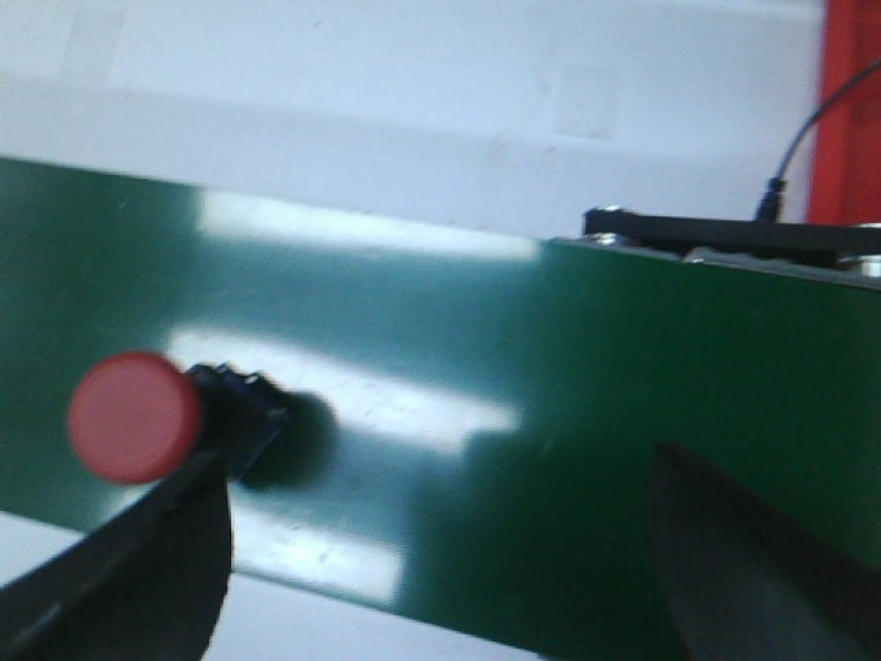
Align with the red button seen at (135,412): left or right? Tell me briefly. Measured against the claw, the red button seen at (135,412) lies left.
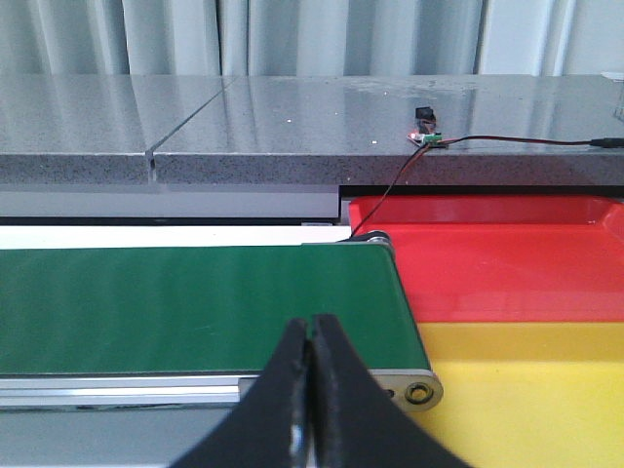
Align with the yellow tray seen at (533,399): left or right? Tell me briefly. Measured against the claw, the yellow tray seen at (533,399) lies right.
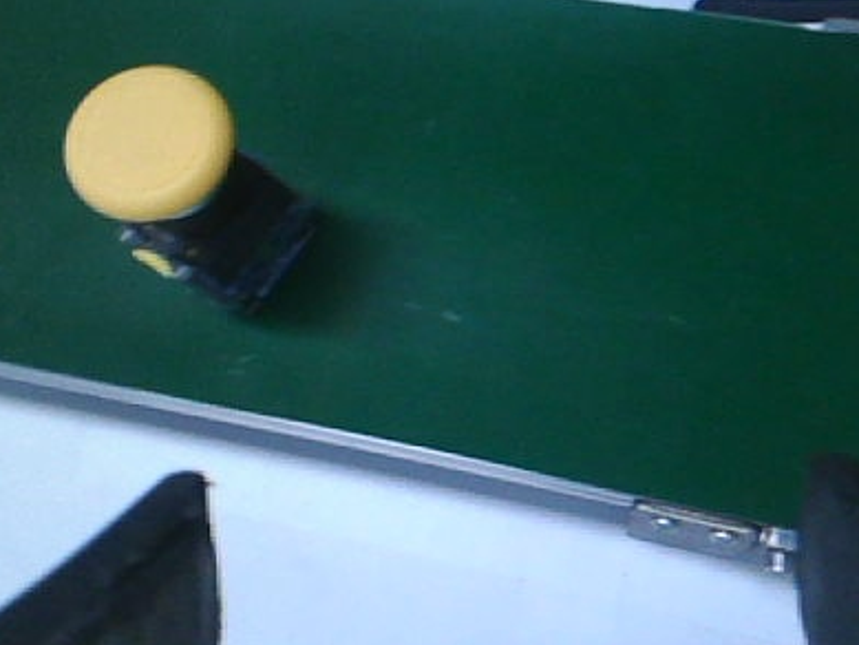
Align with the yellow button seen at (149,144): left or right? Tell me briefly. Measured against the claw, the yellow button seen at (149,144) lies left.
